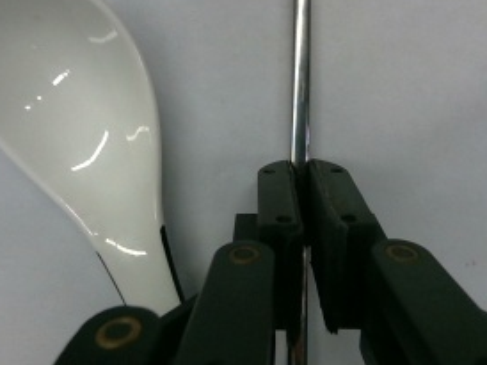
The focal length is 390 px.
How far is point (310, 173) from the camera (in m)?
0.10
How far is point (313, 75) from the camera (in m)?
0.11
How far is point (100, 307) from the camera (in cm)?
11.4
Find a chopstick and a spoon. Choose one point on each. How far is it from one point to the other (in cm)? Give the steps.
Chopstick: at (301, 59), depth ≈ 10.6 cm
Spoon: at (59, 113), depth ≈ 10.7 cm
Difference across the image ≈ 6.9 cm
Depth difference = 10.7 − 10.6 = 0.1 cm
Straight-line distance = √(difference across the image² + depth difference²) = √(6.9² + 0.1²) = 6.9 cm
